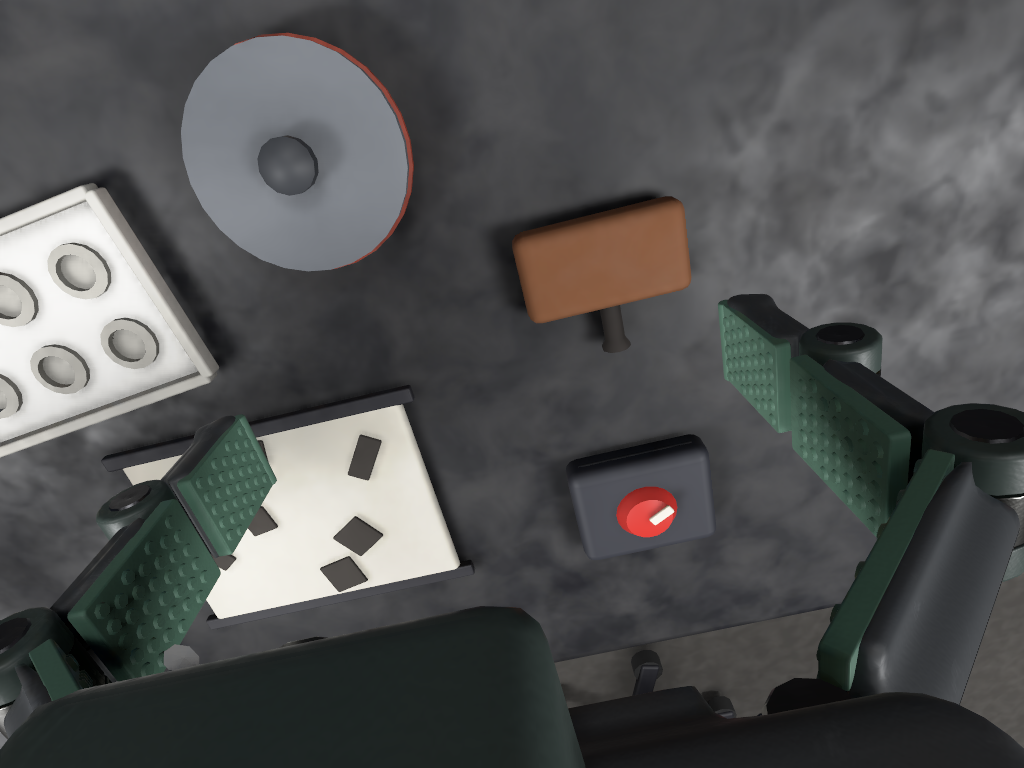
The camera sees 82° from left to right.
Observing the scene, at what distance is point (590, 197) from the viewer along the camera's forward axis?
37.8 centimetres

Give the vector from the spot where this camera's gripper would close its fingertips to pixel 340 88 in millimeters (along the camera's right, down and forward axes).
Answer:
(-83, -160, 140)

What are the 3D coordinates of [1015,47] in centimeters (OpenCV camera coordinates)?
(30.1, -20.1, 35.1)

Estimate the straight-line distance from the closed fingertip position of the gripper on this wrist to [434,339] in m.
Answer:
0.251

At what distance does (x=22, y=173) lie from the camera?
1.174 ft

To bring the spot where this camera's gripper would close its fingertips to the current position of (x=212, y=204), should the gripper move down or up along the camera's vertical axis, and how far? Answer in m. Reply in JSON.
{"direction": "up", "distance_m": 0.106}

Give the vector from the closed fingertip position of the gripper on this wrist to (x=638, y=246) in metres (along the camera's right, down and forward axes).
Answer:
(0.087, -0.089, 0.195)

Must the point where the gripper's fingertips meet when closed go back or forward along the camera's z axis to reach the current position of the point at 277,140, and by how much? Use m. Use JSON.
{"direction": "forward", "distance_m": 0.134}

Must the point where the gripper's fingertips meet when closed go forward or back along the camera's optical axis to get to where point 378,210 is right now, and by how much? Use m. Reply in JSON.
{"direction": "forward", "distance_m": 0.169}

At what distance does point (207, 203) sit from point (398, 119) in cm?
12.0

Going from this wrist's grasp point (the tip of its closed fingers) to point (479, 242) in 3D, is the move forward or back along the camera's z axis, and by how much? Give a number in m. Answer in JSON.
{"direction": "forward", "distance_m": 0.216}

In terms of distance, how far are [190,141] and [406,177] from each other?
0.118m

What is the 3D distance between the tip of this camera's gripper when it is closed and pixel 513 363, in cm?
25.6

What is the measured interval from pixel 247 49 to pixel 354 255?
0.116 m

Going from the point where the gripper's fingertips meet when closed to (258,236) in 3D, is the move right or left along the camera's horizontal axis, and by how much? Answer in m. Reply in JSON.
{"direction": "left", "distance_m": 0.141}

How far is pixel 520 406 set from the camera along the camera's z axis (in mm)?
443

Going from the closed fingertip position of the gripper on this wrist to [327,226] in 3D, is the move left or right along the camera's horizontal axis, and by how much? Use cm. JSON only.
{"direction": "left", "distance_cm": 10.0}

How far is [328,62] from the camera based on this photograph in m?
0.308

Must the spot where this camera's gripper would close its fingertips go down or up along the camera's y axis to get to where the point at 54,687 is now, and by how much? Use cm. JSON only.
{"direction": "down", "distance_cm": 4.3}

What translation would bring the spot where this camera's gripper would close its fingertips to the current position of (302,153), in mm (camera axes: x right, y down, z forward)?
(-102, -124, 136)
